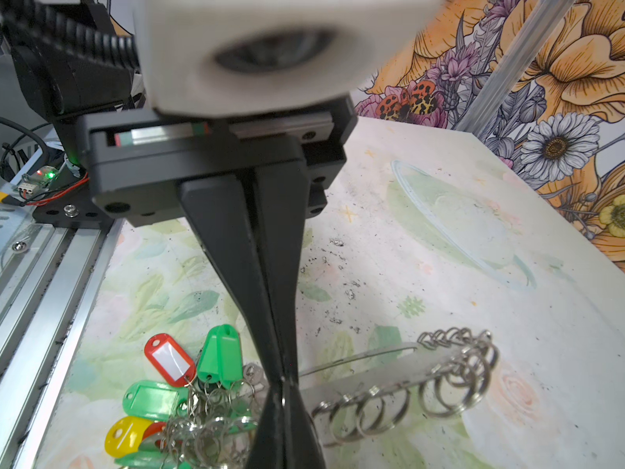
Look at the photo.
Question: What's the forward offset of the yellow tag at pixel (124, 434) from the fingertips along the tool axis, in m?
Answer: 0.039

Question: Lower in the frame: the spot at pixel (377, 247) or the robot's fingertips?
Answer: the robot's fingertips

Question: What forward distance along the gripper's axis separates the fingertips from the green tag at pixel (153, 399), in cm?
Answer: 5.7

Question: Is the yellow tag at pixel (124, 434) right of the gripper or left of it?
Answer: left

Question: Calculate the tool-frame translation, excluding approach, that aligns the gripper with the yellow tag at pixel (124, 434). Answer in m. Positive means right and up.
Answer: [-0.099, -0.086]

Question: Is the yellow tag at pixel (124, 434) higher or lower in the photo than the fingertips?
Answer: lower

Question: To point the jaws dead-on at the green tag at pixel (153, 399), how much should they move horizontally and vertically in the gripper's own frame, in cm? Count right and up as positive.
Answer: [-8.7, -8.0]

